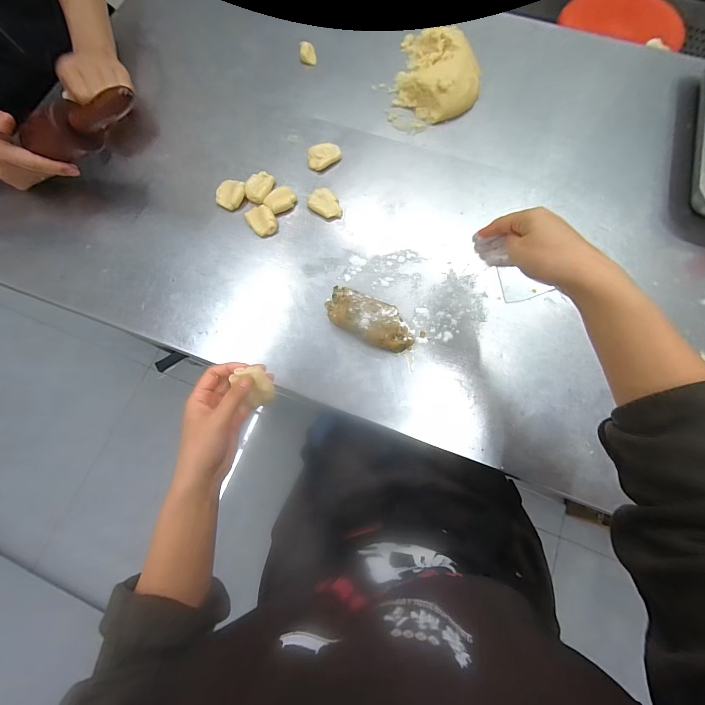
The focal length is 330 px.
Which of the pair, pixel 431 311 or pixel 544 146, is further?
pixel 544 146

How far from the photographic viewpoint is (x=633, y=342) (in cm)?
24.2

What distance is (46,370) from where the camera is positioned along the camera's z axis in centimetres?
120.5

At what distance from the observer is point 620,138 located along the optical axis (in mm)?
518

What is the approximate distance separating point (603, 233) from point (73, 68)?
0.809 meters

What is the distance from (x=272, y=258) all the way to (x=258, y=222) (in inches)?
2.20

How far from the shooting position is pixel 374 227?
490 mm

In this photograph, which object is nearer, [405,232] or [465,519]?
[465,519]

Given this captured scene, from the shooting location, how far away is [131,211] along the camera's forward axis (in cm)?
51.1

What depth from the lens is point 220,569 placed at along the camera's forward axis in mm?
416

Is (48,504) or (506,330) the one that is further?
(48,504)

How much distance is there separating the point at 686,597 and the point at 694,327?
0.405 meters

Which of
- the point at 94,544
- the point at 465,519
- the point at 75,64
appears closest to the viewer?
the point at 465,519

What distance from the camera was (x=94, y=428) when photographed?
1.200 metres

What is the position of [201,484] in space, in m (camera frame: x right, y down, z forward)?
(-0.147, 0.128, 0.318)

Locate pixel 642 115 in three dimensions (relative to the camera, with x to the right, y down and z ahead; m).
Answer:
(0.469, -0.384, 0.529)

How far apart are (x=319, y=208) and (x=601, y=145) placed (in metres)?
0.461

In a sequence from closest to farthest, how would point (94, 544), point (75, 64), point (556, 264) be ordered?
point (556, 264) < point (75, 64) < point (94, 544)

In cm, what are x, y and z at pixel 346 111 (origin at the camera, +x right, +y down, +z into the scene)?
(-1.0, -40.9, 55.4)

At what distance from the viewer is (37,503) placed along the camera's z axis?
3.608 ft

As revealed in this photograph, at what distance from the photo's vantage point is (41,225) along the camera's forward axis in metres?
0.505

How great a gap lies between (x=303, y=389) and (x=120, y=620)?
0.271m

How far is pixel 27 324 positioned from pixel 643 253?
1797 mm
